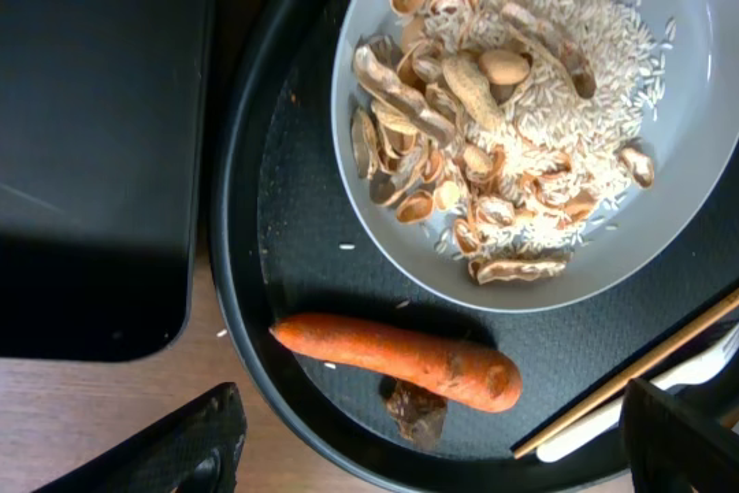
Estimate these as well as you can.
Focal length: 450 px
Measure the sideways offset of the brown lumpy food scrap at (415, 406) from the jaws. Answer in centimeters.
1.0 centimetres left

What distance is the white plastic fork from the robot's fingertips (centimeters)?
26.6 centimetres

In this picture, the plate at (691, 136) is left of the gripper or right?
right

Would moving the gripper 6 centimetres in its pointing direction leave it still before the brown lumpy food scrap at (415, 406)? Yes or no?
yes

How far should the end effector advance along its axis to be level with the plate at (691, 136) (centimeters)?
14.5 centimetres

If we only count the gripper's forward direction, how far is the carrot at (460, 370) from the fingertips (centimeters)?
9.9 centimetres

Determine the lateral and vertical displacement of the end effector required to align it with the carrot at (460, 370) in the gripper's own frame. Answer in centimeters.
1.3 centimetres right and 7.8 centimetres down

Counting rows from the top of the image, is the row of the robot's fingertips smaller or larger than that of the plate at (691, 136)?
larger

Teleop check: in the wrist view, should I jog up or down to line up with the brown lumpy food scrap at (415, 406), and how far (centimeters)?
10.5 centimetres down

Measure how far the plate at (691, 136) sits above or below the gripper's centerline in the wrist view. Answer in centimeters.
2.7 centimetres up

